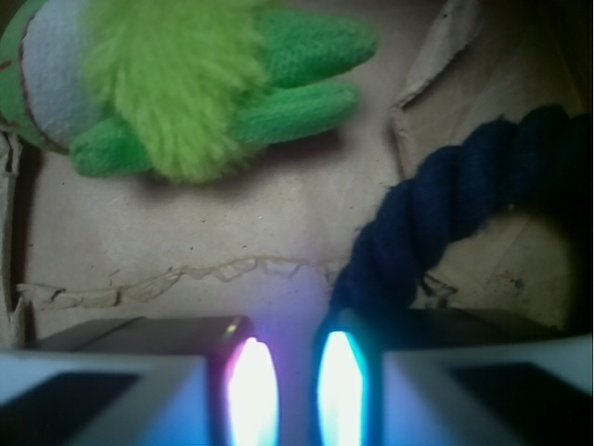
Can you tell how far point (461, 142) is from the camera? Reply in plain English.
I'd say 77 millimeters.
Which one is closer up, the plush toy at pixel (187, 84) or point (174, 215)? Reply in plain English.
It looks like the plush toy at pixel (187, 84) is nearer.
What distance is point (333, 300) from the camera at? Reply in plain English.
77 millimeters or so.
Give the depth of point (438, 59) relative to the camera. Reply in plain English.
That's 75 millimeters.
